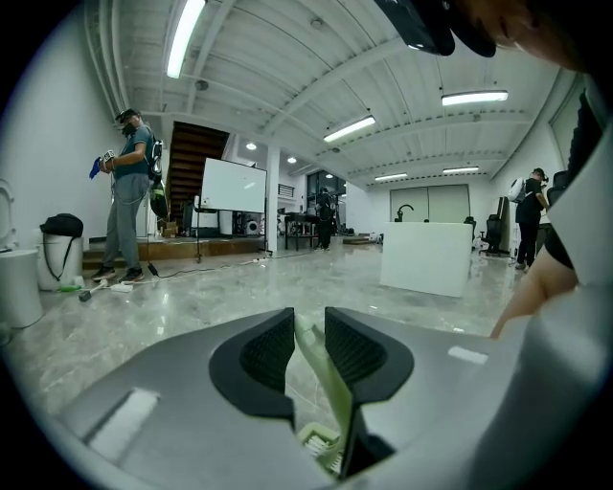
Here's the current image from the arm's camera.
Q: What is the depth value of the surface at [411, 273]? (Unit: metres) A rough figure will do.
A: Roughly 1.01m
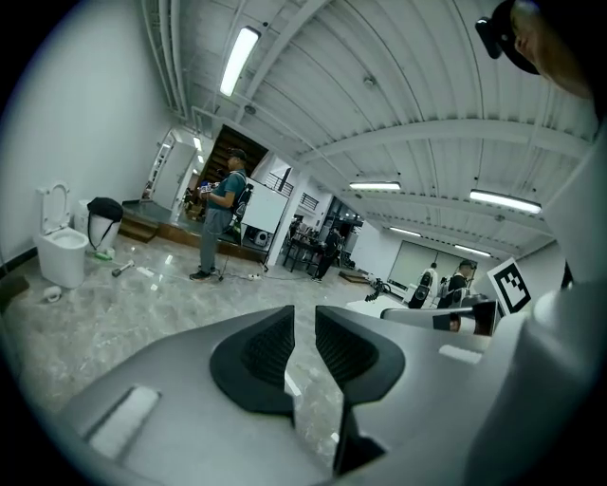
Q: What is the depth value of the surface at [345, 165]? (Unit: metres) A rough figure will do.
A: Roughly 2.98m
